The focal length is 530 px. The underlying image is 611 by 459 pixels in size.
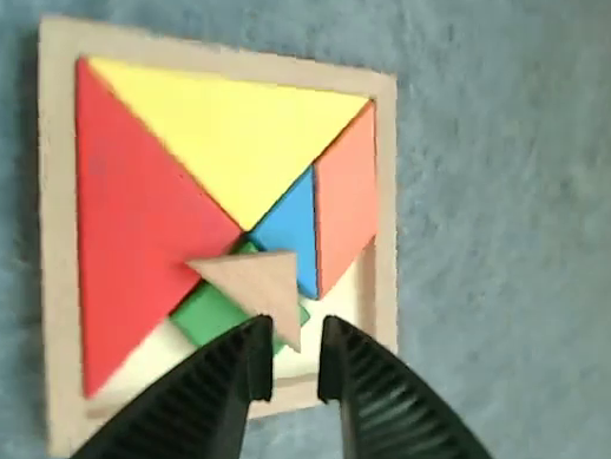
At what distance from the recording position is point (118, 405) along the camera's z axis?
0.539ft

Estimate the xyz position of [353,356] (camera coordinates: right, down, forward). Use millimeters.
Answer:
(10, 26, 110)

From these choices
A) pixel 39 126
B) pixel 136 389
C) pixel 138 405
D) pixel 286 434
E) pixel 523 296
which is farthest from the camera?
pixel 523 296

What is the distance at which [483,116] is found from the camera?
24.1 centimetres

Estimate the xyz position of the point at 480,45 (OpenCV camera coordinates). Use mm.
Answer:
(79, -83, 239)

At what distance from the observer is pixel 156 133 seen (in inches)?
6.32

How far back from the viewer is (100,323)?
156 mm

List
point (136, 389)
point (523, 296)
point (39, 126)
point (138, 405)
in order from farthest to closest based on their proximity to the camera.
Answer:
1. point (523, 296)
2. point (136, 389)
3. point (39, 126)
4. point (138, 405)

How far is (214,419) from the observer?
92mm

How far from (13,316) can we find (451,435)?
0.413 ft

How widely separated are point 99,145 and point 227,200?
4.1cm

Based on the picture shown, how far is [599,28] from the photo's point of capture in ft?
0.92

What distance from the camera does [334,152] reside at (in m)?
0.19

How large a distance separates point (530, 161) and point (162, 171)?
0.18 meters

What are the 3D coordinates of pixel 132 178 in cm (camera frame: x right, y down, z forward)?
(-5.1, -1.5, 15.9)

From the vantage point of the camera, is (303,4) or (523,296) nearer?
(303,4)

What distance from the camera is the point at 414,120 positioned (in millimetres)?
222

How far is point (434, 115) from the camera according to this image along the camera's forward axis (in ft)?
0.74

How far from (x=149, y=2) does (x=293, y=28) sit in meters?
0.05

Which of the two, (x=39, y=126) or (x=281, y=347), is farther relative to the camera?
(x=281, y=347)

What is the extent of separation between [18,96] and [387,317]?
14.4 centimetres

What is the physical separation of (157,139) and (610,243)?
24.8 centimetres

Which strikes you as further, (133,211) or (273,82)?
(273,82)
